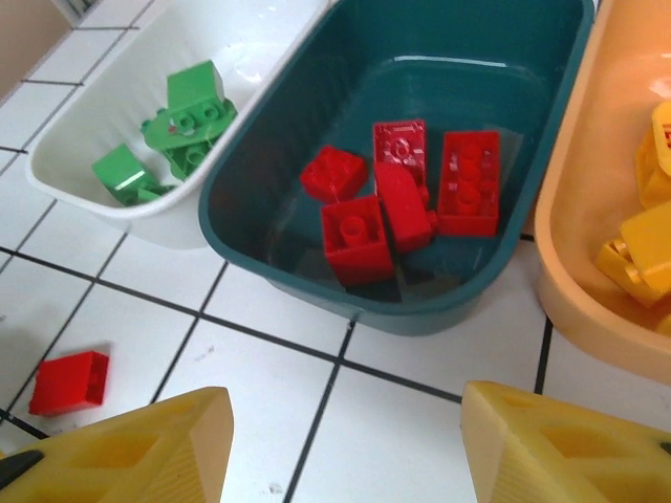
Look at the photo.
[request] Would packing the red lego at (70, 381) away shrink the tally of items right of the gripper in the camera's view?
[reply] no
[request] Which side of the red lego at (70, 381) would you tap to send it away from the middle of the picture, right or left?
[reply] right
